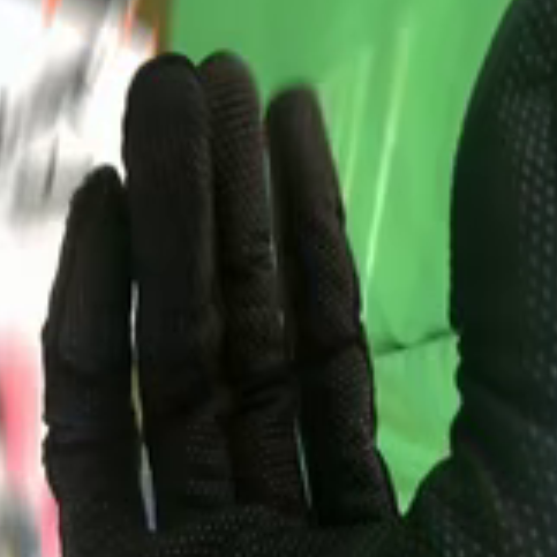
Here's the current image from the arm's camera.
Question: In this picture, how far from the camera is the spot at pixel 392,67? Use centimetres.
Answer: 130.7

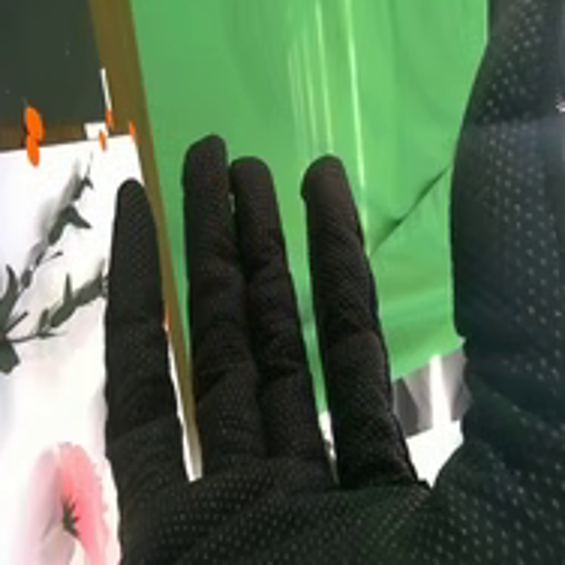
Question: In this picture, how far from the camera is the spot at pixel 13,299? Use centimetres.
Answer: 20.3

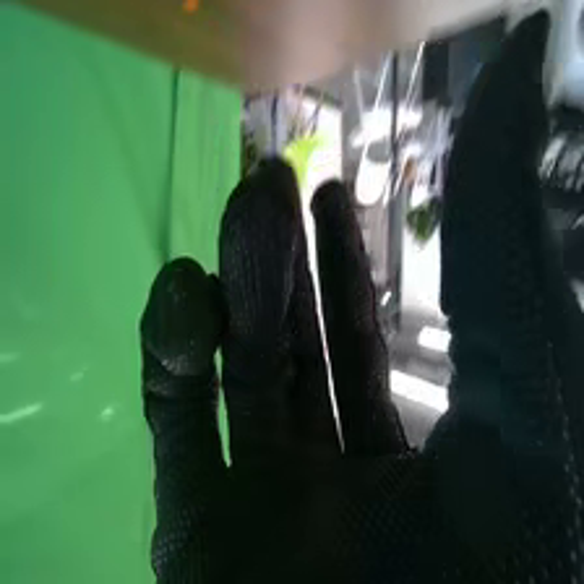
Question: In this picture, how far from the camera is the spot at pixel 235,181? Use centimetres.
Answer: 139.7

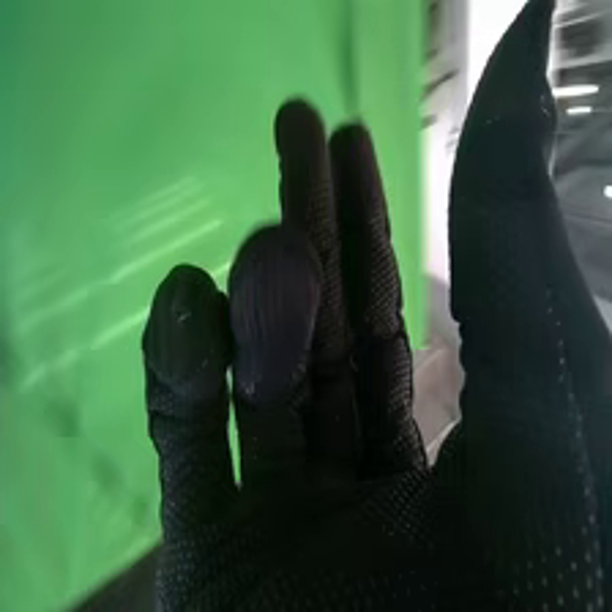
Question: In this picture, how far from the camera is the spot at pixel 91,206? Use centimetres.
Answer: 98.4

